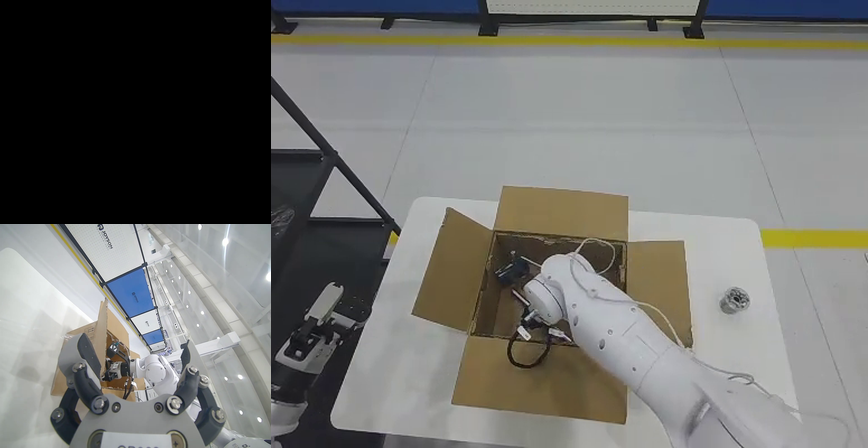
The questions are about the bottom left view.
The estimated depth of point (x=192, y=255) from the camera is 4.81 m.
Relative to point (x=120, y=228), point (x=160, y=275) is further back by 5.31 m.
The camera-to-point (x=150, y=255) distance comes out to 5.64 m.
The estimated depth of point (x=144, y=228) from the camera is 6.25 m.
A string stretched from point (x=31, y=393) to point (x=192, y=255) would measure 6.92 m.
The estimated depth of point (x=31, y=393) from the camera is 0.25 m.
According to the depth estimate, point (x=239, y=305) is 3.58 m from the camera.
